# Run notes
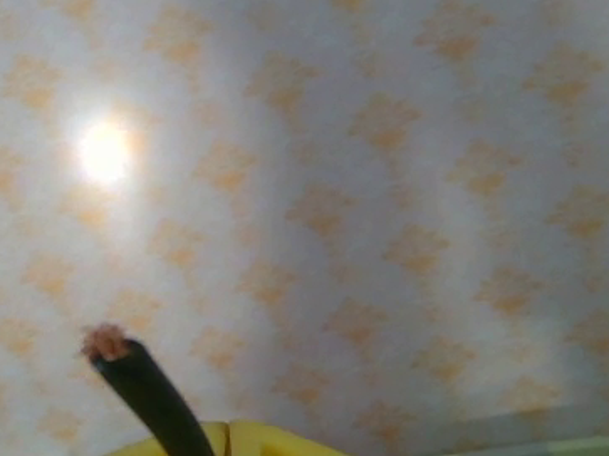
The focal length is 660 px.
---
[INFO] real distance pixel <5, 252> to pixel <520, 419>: 54.2 centimetres
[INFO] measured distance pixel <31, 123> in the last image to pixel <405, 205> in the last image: 34.6 centimetres
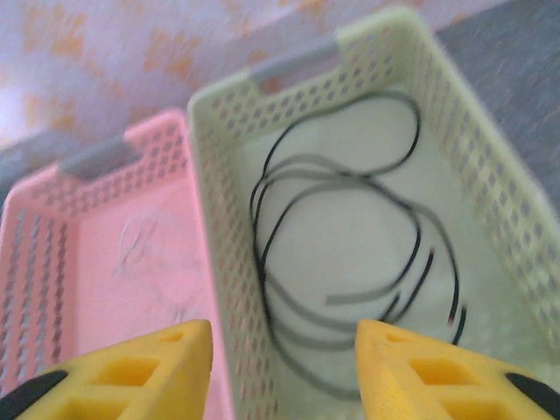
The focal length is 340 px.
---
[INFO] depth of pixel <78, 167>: 33.3 centimetres
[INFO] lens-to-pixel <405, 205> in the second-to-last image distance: 58.9 centimetres
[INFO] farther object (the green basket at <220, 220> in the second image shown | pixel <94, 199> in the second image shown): pixel <94, 199> in the second image shown
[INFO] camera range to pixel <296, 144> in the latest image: 35.3 centimetres
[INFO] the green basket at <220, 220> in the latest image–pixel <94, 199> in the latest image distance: 18.7 centimetres
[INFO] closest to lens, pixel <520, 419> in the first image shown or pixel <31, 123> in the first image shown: pixel <31, 123> in the first image shown
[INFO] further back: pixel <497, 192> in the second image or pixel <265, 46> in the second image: pixel <265, 46> in the second image
